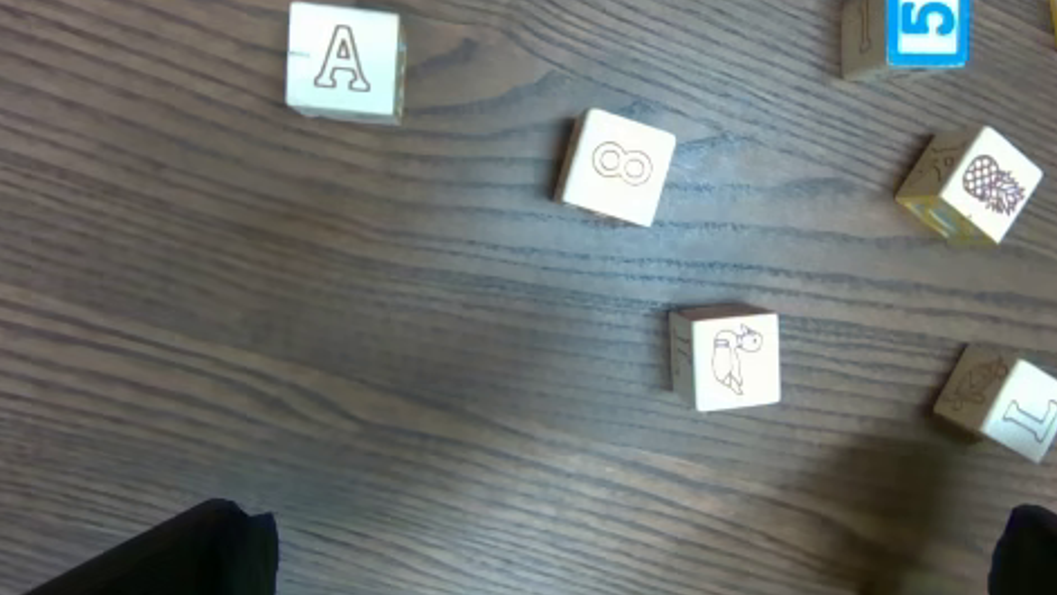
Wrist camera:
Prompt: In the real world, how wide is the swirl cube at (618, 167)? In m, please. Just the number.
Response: 0.032

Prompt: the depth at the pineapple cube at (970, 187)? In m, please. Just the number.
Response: 0.250

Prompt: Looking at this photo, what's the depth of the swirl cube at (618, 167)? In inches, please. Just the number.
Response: 8.9

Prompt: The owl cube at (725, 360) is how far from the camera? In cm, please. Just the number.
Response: 23.9

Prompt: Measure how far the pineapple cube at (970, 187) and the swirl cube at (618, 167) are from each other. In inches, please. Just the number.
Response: 4.9

